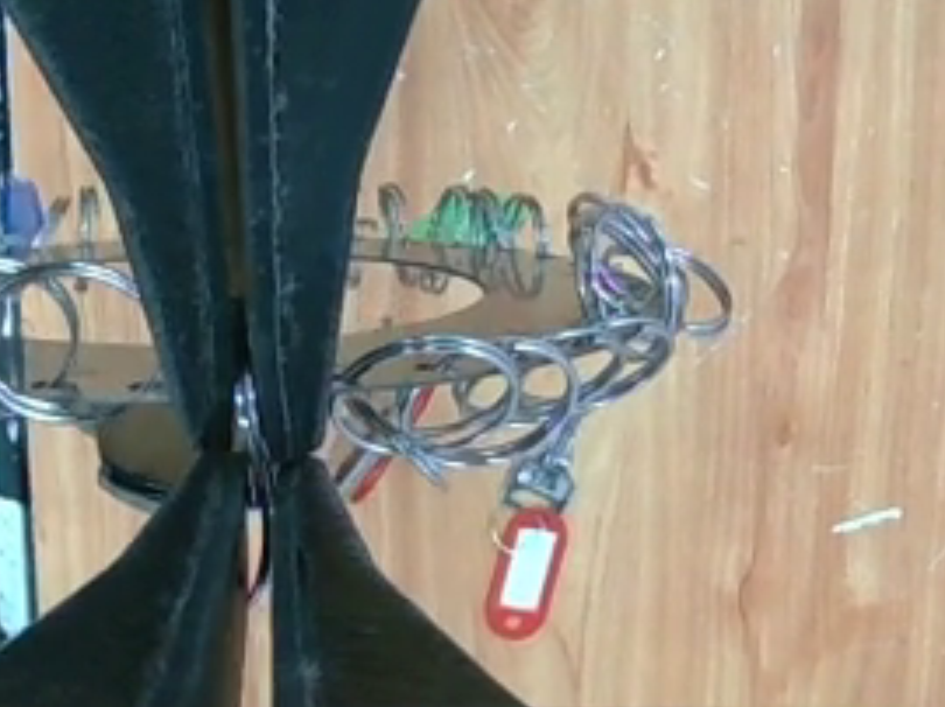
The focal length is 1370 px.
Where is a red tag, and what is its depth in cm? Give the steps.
Location: (533, 537)
Endpoints: (512, 640), (538, 509)
Size in the image = √((538 - 512)² + (640 - 509)²) = 134 px
Physical size ≈ 4.8 cm
Distance from the camera = focal length · physical size / size in the image = 1370 · 4.8 / 134 = 49.1 cm
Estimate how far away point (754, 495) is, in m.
0.48
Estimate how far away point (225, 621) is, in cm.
9.6
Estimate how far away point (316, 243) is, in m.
0.12
